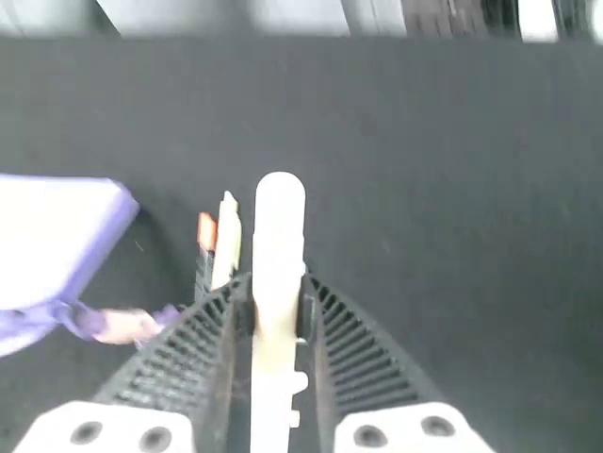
* **camera depth of the spot at (548,324):** 29.8 centimeters
* **farther item, the spot at (55,41) vs the spot at (445,109):** the spot at (55,41)
* **the spot at (139,202) camera depth:** 38.3 centimeters
* **range to the spot at (395,82):** 37.3 centimeters
* **distance from camera to the spot at (582,140):** 33.2 centimeters
* **lens-to-spot at (371,112) distance:** 36.9 centimeters
* **the spot at (139,202) ↔ the spot at (582,140) distance:** 36.8 centimeters
* **the spot at (395,82) distance from the spot at (548,324):** 22.4 centimeters
